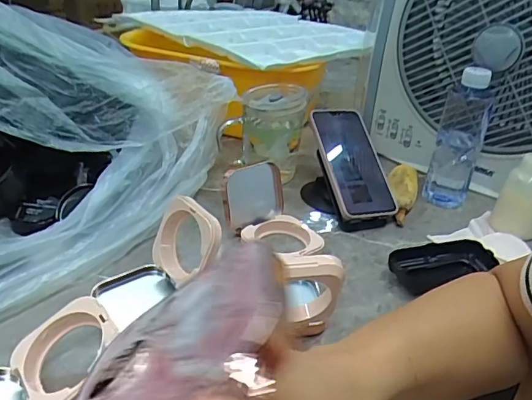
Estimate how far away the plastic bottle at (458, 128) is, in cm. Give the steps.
Opposite edges: (479, 66), (443, 206)
Physical size parallel to the image plane ~ 19.2 cm
Apparent size = sqrt((479 - 443)**2 + (206 - 66)**2) = 145 px
Focal length ~ 480 px
Depth = focal length * physical size / apparent size = 480 * 19.2 / 145 = 63.6 cm
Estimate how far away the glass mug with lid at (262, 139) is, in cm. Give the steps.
Opposite edges: (301, 86), (282, 183)
Physical size parallel to the image plane ~ 13.6 cm
Apparent size = sqrt((301 - 282)**2 + (183 - 86)**2) = 99 px
Depth = focal length * physical size / apparent size = 480 * 13.6 / 99 = 65.9 cm
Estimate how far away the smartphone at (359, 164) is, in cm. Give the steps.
Opposite edges: (329, 109), (372, 216)
Physical size parallel to the image plane ~ 14.7 cm
Apparent size = sqrt((372 - 329)**2 + (216 - 109)**2) = 115 px
Depth = focal length * physical size / apparent size = 480 * 14.7 / 115 = 61.4 cm
